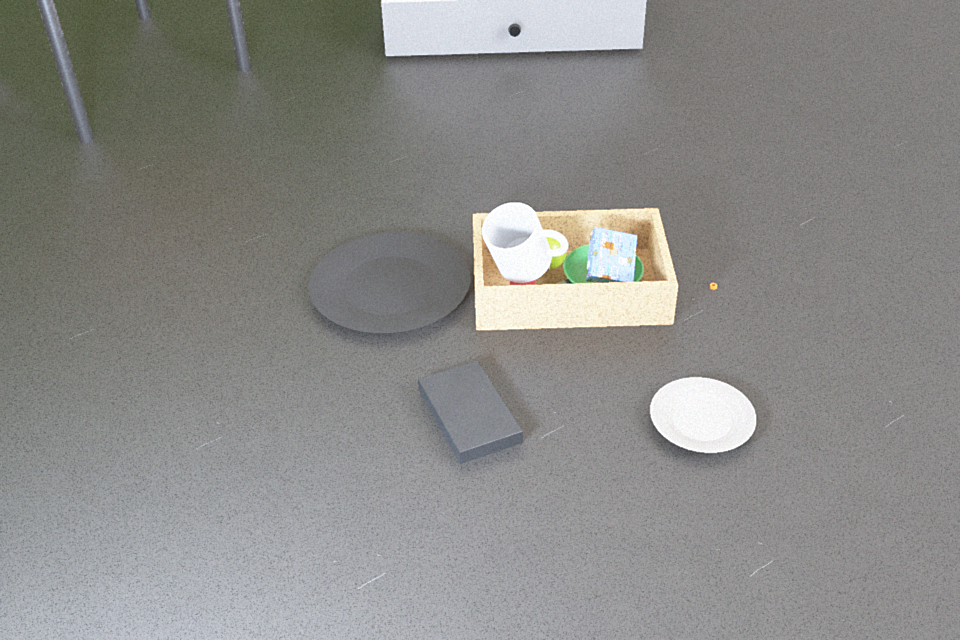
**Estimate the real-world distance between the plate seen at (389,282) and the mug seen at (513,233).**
About 0.7 ft apart.

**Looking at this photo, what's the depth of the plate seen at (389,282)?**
It's about 5.7 ft away.

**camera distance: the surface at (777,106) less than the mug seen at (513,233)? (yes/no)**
no

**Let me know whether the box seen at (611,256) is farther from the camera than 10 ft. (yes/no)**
no

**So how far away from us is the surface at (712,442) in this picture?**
Maybe 4.7 ft.

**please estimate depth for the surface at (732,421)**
It's about 4.9 ft away.

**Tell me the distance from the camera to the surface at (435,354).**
It's roughly 5.3 ft from the lens.

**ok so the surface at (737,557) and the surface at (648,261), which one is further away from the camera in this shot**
The surface at (648,261).

